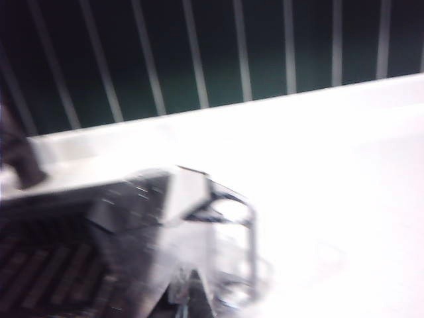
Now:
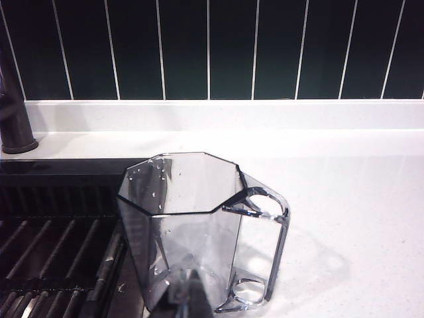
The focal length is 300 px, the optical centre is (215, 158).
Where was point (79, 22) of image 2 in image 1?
[71, 56]
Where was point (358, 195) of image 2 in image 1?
[360, 182]
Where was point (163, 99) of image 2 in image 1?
[161, 115]
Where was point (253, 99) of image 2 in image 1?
[246, 100]
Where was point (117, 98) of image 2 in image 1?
[117, 121]
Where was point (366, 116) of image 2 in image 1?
[367, 100]
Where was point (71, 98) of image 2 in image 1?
[77, 127]
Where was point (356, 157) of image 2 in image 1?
[359, 144]
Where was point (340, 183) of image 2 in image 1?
[341, 173]
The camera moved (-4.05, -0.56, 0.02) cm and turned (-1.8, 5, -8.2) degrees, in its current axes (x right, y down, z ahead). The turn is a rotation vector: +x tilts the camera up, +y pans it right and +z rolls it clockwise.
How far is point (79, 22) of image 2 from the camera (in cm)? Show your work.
Match in image 1: (71, 56)
Lens distortion: small
Without the rotation = (71, 56) rotated by (1.8, -5, 8.2) degrees = (53, 18)
Disparity in x = 53 - 79 = -26 px
Pixels from centre = 53 - 215 = -162 px
Depth = (focal length · move right - pixels from centre · move ahead) / disparity = (300 · (-4.05) - (-162) · 0.02) / (-26) = (-1215 - (-3.24)) / (-26) = -1211.76 / (-26) = 46.6 cm
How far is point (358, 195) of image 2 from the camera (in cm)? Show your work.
Match in image 1: (360, 182)
Lens distortion: small
Without the rotation = (360, 182) rotated by (1.8, -5, 8.2) degrees = (325, 190)
Disparity in x = 325 - 358 = -33 px
Pixels from centre = 325 - 215 = 110 px
Depth = (focal length · move right - pixels from centre · move ahead) / disparity = (300 · (-4.05) - 110 · 0.02) / (-33) = (-1215 - 2.2) / (-33) = -1217.2 / (-33) = 36.9 cm
